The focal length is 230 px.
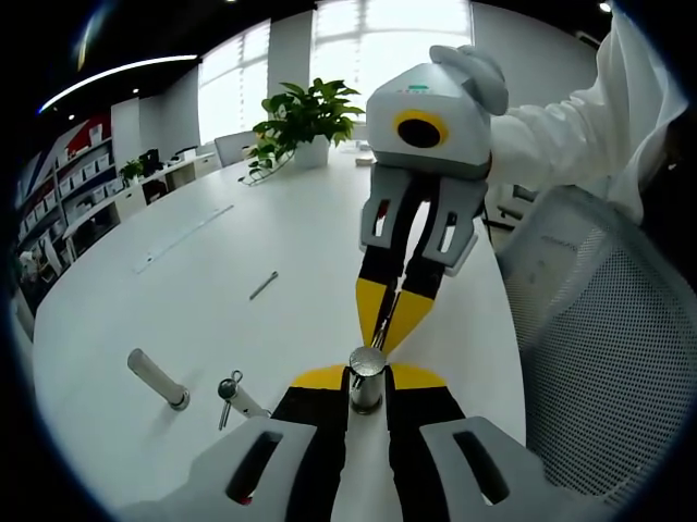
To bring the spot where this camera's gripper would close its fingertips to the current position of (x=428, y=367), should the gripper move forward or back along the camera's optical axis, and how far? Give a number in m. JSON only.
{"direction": "forward", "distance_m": 0.064}

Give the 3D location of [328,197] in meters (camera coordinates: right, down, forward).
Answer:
(-0.081, -0.159, 0.515)

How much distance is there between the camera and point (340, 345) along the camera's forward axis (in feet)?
0.654

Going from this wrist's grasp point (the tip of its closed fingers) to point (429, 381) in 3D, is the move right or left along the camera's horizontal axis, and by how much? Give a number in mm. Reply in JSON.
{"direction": "right", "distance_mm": 25}

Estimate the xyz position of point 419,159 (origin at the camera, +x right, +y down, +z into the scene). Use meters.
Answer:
(0.034, -0.065, 0.126)

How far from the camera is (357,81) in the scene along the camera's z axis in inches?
73.03

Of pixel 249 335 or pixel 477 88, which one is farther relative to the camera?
pixel 249 335

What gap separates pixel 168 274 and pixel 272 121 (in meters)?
0.627

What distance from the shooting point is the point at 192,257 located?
1.012 feet

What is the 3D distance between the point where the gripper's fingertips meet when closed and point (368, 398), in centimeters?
3.5

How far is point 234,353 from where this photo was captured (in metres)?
0.181

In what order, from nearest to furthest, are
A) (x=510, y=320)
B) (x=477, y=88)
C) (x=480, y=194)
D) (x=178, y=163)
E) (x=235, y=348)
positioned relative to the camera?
(x=477, y=88)
(x=480, y=194)
(x=235, y=348)
(x=510, y=320)
(x=178, y=163)

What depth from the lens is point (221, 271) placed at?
0.282 metres

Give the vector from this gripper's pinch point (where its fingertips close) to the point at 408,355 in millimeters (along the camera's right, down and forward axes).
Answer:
(37, 21, 76)

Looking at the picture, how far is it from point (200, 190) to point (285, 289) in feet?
2.351

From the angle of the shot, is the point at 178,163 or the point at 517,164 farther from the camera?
the point at 178,163

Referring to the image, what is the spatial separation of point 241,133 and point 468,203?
6.001 feet

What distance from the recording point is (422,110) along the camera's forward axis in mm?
88

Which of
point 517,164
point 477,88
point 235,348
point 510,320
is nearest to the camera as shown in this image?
point 477,88

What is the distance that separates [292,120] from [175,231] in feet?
1.772

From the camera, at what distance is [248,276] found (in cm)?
27.4

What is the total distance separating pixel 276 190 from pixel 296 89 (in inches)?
17.29

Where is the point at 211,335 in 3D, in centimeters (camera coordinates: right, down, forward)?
(-15.7, 7.2, 19.3)

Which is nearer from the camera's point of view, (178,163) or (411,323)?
(411,323)

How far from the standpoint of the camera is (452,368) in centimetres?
17.7

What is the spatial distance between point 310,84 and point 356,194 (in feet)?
8.008

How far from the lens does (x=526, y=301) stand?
26.1 cm
